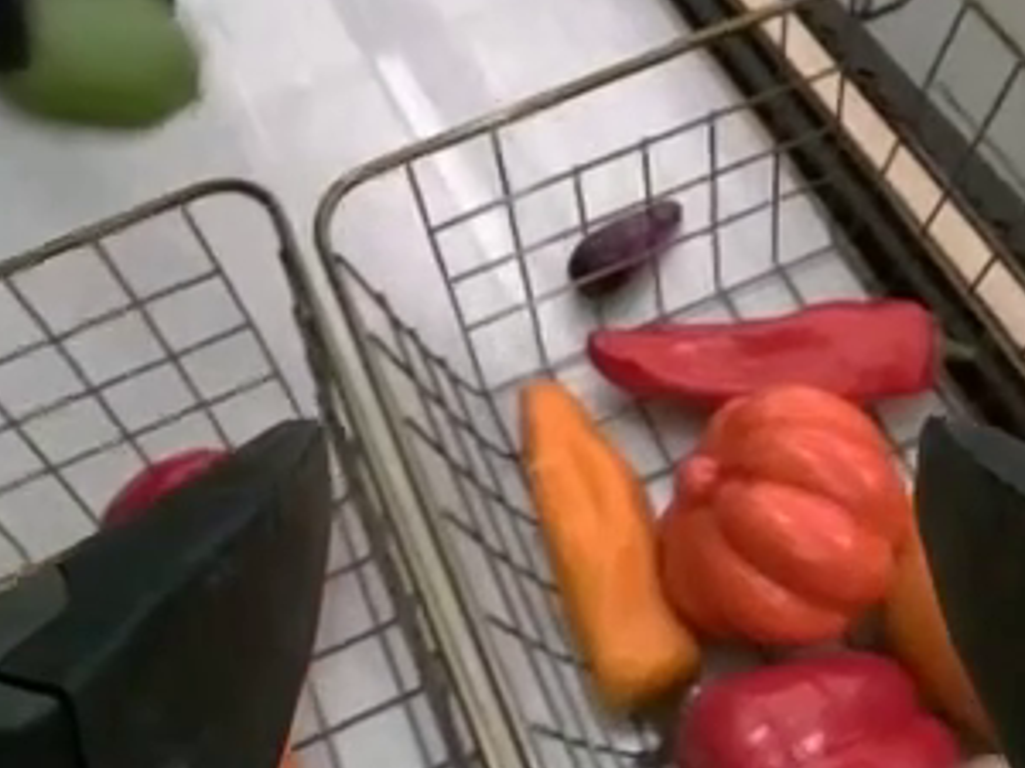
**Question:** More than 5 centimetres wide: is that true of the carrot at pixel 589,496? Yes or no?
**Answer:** No

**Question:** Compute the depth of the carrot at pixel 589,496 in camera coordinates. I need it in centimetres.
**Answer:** Approximately 38.2 centimetres.

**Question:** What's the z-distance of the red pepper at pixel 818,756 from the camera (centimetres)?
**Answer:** It's 30.3 centimetres away.

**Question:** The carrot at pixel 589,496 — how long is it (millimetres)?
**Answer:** 117 millimetres, roughly.

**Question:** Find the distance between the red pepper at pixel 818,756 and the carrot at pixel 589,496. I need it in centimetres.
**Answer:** Around 11.2 centimetres, point to point.

